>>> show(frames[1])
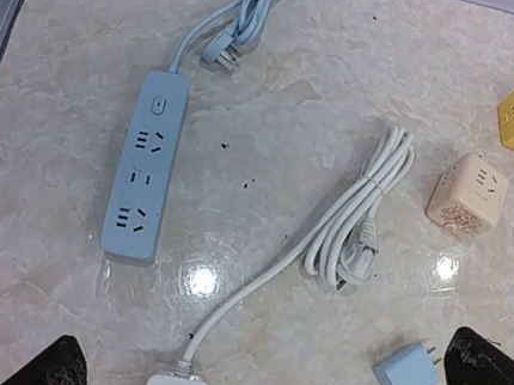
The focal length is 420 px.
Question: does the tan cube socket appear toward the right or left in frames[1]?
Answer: Right

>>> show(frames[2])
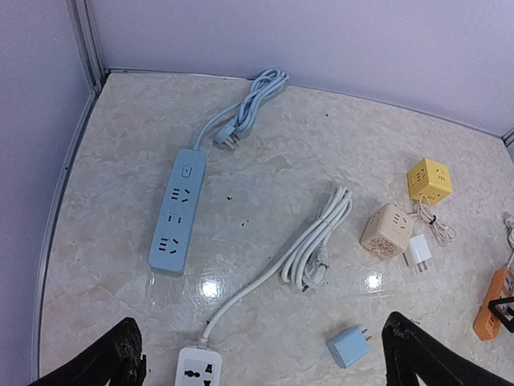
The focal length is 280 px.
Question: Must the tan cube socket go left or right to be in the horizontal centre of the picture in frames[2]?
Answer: Left

